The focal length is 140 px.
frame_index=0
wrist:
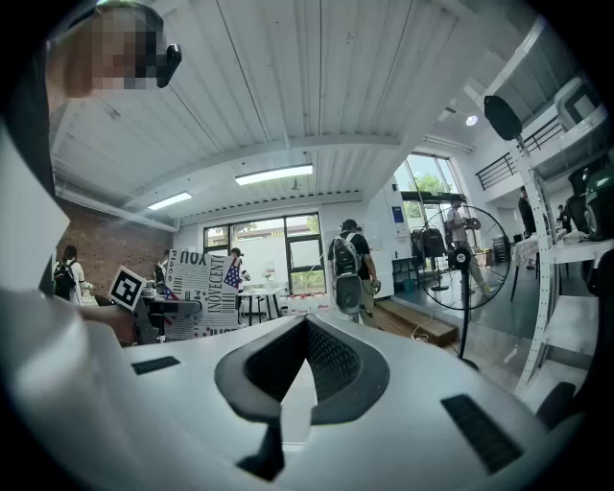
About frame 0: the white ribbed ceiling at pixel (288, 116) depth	1.46 m
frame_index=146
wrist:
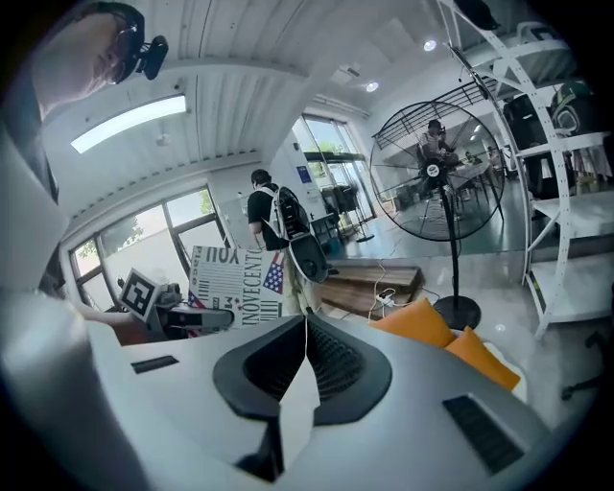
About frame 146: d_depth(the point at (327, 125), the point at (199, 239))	2.22 m
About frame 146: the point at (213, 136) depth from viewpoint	1.82 m
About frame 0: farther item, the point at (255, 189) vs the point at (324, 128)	the point at (255, 189)
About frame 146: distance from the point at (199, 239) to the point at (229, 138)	2.00 m
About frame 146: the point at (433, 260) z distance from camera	1.20 m
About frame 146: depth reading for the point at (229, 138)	2.06 m
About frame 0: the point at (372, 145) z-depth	1.79 m
